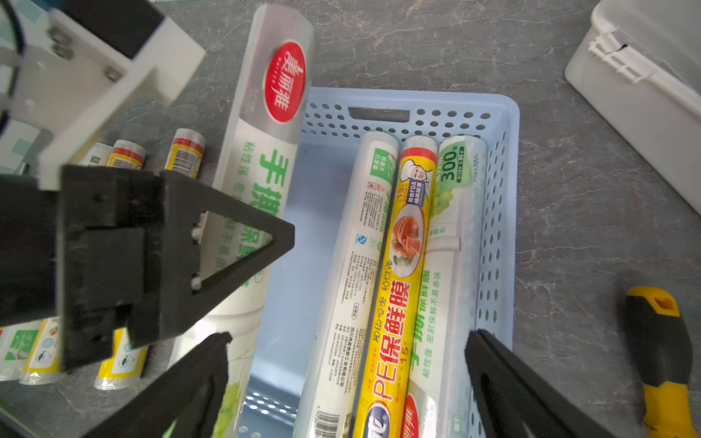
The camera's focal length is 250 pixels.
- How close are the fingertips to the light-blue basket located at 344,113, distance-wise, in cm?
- about 24.4 cm
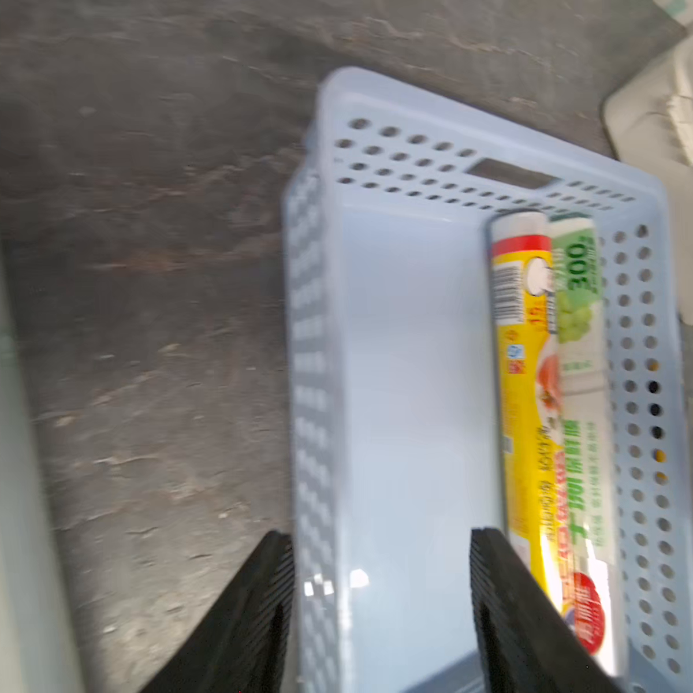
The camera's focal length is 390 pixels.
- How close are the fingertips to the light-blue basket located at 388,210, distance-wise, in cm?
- about 19.3 cm
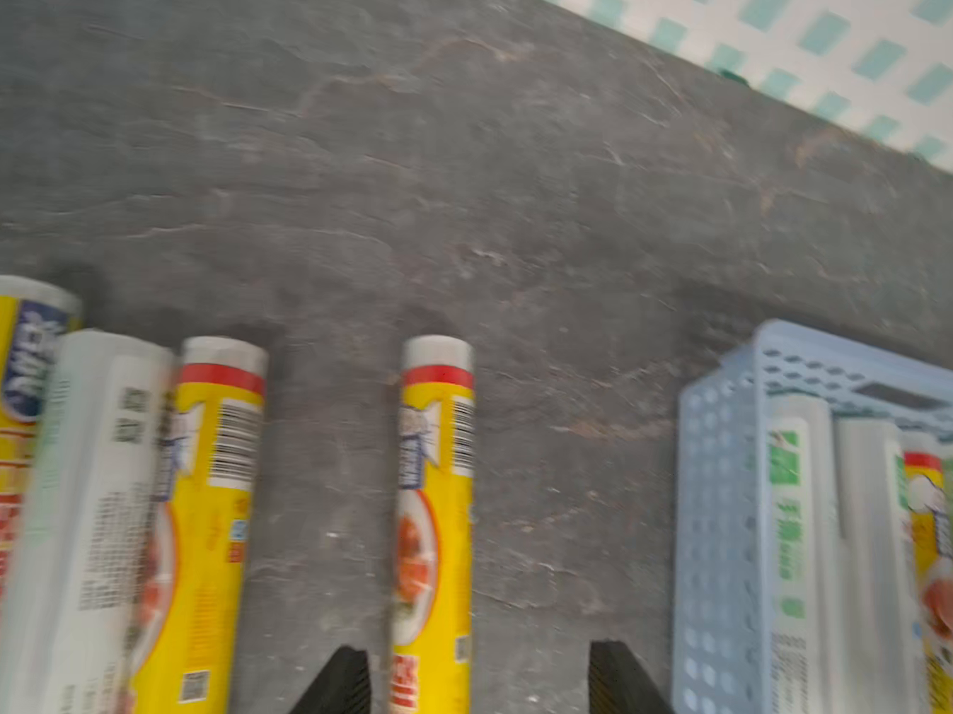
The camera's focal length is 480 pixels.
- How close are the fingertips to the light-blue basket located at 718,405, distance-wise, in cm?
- about 24.6 cm
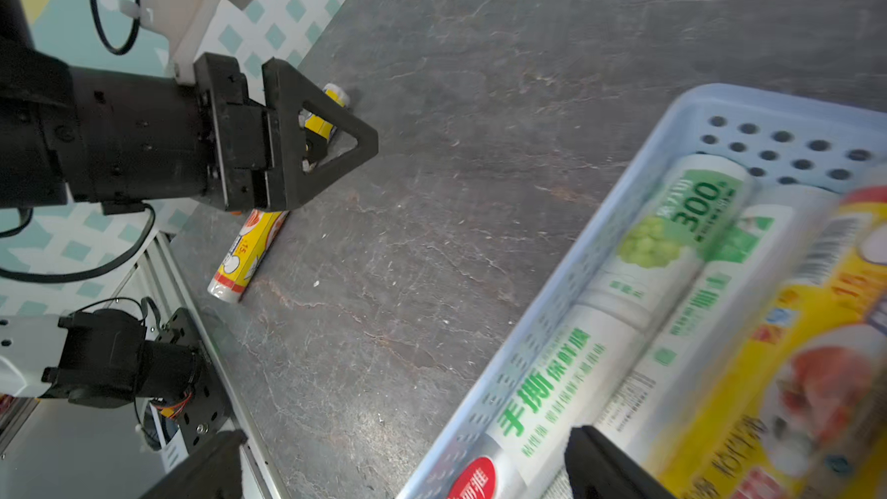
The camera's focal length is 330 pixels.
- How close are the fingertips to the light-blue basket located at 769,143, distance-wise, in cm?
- about 26.3 cm
